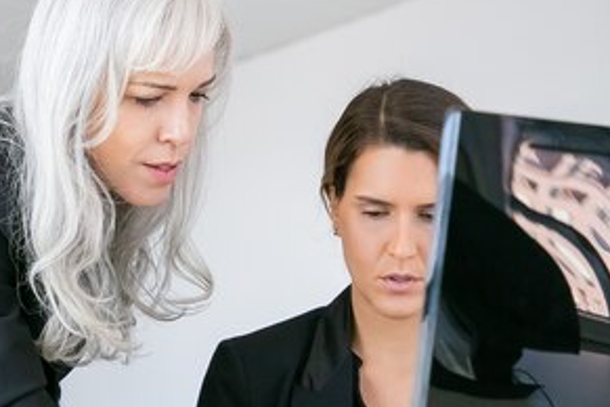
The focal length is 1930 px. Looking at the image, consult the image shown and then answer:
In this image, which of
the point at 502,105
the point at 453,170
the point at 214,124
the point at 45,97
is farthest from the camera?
the point at 502,105

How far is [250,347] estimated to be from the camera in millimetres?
2200

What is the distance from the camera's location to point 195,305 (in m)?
1.99

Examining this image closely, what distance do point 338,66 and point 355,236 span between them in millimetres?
5207

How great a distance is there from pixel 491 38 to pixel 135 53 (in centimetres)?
520

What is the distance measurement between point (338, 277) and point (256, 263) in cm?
50

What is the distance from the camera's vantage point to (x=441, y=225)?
56.0 inches

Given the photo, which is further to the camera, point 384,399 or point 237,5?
point 237,5

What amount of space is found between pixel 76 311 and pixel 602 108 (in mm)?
4930

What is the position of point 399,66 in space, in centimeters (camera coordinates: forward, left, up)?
(701, -34, 50)

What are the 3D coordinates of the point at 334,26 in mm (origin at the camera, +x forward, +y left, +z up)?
(7431, -112, 680)

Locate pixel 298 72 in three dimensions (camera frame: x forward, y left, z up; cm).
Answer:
(760, 3, 51)

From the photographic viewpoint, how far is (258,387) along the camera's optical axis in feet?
7.08

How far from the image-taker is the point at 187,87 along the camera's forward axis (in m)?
1.73

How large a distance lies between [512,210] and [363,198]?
773mm

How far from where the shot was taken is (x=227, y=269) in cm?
776

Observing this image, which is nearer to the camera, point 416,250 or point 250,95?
point 416,250

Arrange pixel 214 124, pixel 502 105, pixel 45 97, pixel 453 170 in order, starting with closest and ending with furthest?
pixel 453 170 < pixel 45 97 < pixel 214 124 < pixel 502 105

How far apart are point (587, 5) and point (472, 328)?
5.22m

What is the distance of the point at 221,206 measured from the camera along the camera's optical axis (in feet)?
25.8

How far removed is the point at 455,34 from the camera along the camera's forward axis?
691cm

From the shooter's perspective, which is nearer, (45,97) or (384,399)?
(45,97)

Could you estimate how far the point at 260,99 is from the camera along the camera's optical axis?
25.4 ft
